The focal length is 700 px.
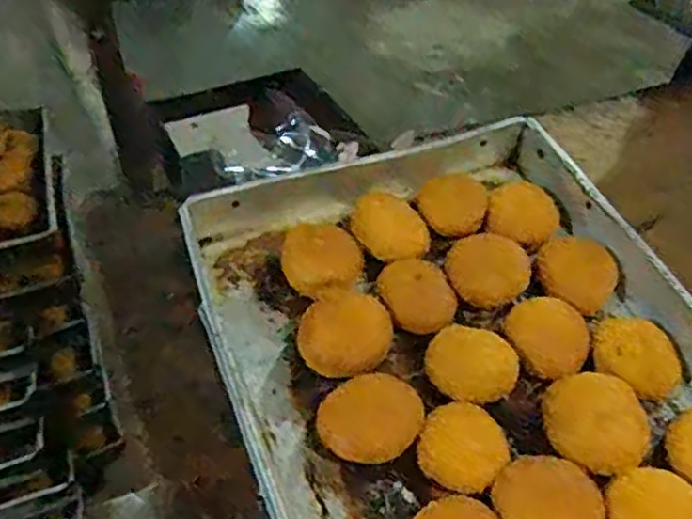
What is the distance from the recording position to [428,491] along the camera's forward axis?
1.801 feet

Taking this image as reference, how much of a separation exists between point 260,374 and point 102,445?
841 mm

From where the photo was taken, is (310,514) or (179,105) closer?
(310,514)

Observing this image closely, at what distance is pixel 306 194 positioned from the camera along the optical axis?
72.1cm

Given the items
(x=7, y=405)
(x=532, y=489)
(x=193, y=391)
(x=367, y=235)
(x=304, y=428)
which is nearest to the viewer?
(x=532, y=489)

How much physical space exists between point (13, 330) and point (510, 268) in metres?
0.78

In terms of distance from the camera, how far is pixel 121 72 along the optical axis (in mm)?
1855

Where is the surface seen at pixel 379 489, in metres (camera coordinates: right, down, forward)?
(0.026, 0.180, 0.550)

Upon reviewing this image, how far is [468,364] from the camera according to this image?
59.1 centimetres

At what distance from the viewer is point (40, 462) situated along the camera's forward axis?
1.25 m

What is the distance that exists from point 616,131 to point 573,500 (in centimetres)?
72.5

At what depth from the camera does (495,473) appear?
0.55m

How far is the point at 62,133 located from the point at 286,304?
145.2 cm

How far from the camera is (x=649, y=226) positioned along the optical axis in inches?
36.73

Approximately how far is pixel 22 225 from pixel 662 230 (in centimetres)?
92.0

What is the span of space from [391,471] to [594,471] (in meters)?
0.16

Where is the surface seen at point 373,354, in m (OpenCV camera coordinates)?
(0.024, 0.083, 0.609)

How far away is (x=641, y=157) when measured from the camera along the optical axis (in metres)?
1.01

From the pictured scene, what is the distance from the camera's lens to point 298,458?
22.23 inches

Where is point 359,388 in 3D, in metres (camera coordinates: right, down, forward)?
(0.011, 0.105, 0.571)

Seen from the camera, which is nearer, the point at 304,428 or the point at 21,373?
the point at 304,428

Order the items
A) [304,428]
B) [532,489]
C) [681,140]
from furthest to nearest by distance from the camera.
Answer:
[681,140]
[304,428]
[532,489]

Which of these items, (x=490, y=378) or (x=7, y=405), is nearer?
(x=490, y=378)
